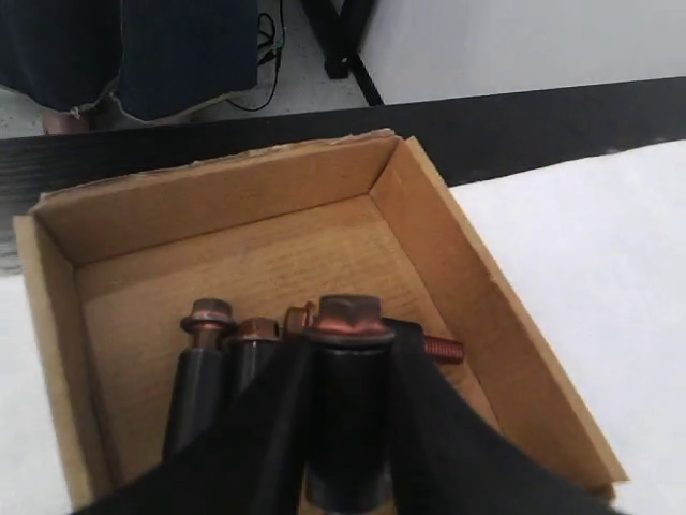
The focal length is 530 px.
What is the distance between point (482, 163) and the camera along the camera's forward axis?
29.9cm

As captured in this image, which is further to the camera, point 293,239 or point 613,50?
point 613,50

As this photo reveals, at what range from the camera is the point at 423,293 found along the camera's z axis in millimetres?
239

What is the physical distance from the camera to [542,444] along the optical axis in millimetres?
197

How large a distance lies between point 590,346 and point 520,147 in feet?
0.401

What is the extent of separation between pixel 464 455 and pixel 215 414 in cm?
12.3

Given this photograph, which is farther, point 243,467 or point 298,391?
point 298,391

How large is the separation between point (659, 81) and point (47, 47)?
2.452 feet

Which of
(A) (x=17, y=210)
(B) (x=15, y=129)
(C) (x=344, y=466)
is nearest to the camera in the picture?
(C) (x=344, y=466)

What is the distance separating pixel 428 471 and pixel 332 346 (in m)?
0.041

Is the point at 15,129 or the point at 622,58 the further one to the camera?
the point at 15,129

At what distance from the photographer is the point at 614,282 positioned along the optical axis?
10.86 inches

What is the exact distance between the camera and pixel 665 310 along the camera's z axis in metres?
0.274

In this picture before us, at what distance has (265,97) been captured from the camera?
123.8 centimetres

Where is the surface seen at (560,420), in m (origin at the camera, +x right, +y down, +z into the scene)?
(0.076, 0.066, 0.189)

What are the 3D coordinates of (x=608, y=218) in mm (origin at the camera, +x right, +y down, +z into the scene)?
(149, -9, 301)

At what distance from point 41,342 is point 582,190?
0.912ft

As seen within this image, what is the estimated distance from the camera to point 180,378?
17.9 cm

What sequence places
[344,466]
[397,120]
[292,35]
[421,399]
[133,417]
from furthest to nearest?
[292,35] → [397,120] → [133,417] → [344,466] → [421,399]

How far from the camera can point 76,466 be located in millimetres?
139

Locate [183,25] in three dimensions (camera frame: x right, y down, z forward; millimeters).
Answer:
(-246, -322, 821)

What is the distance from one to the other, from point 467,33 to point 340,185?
0.851m

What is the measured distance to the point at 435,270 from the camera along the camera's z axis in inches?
9.11
